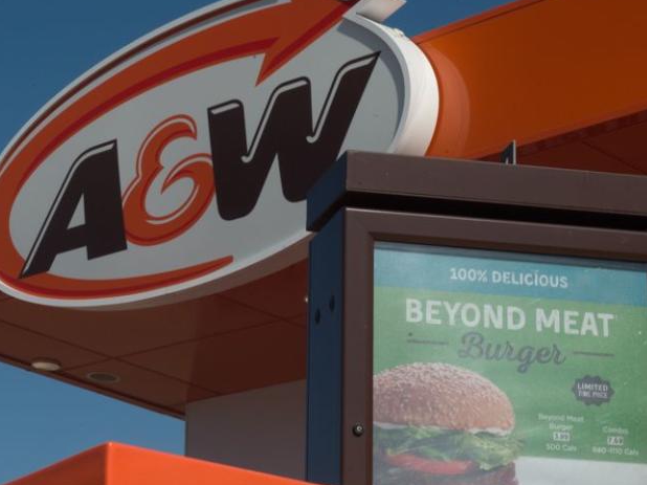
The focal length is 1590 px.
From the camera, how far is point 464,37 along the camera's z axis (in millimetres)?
9079

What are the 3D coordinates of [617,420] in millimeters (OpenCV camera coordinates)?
(666, 403, 3595)

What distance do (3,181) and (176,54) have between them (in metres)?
1.85

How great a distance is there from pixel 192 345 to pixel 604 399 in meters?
8.71

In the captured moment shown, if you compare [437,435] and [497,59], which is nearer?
[437,435]

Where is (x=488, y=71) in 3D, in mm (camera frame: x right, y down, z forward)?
(918, -950, 8899)

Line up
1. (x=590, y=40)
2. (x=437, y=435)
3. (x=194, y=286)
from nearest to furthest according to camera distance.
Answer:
(x=437, y=435), (x=590, y=40), (x=194, y=286)

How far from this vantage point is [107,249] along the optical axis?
1081cm

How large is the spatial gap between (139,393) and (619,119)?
6902 millimetres

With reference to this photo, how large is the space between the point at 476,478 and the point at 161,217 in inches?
282

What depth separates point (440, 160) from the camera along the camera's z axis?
11.6 ft

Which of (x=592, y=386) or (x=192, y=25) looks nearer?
(x=592, y=386)

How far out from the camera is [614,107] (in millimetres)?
8224

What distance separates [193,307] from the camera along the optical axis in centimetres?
1092

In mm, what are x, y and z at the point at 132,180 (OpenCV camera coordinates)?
(-1283, -414, 10721)

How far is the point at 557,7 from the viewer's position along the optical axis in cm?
862

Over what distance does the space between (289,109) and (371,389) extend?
20.5 ft

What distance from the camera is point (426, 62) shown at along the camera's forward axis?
900 centimetres

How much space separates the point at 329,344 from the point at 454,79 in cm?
557

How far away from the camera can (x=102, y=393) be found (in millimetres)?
14082

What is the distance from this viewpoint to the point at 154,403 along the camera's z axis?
47.3 feet

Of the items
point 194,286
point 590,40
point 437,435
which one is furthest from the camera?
point 194,286
